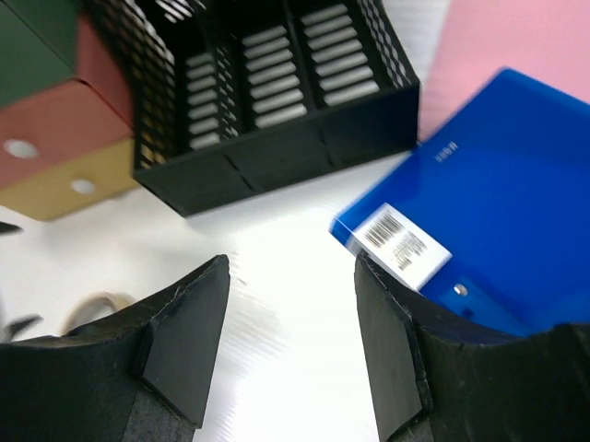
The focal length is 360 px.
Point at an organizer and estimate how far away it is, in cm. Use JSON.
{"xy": [261, 96], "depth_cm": 42.6}
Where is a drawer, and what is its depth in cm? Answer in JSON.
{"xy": [90, 179], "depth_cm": 38.5}
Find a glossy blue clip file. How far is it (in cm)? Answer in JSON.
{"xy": [496, 186], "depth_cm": 31.1}
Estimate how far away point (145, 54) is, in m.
0.397
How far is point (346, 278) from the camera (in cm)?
31.6
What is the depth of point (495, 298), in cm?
27.3
